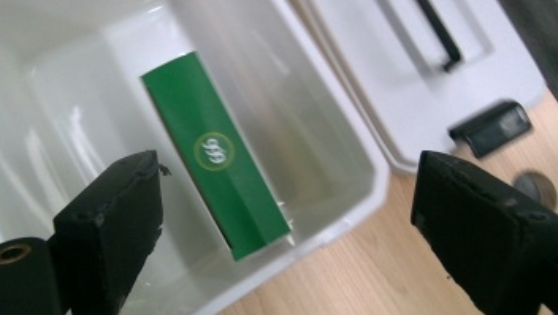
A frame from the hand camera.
Question: Now find how far the spot at (279,3) is from the green box seen at (221,165).
a. 4.7 cm b. 9.8 cm
Answer: b.

Question: Let me know whether the spot at (156,24) is farther from the camera than 50 cm.
a. Yes b. No
Answer: b.

Question: distance camera the green box seen at (221,165)
a. 7.2 cm b. 14.5 cm
Answer: b.

Question: Which would the camera see as farther away: the spot at (300,72) or the spot at (67,87)?
a. the spot at (67,87) b. the spot at (300,72)
Answer: a.

Question: Where along the depth axis is the spot at (279,3), counting from the camera?
a. 18.4 cm b. 9.7 cm
Answer: a.

Question: please estimate depth for the spot at (462,171)
a. 8.2 cm b. 17.5 cm
Answer: a.

Question: how far past the spot at (271,223) is the spot at (24,51), depth-wise
a. 74.7 cm b. 39.9 cm c. 11.3 cm d. 21.3 cm
Answer: c.

Question: Please estimate how far the spot at (67,87) lies from the spot at (462,171).
a. 29.8 cm b. 19.2 cm
Answer: a.

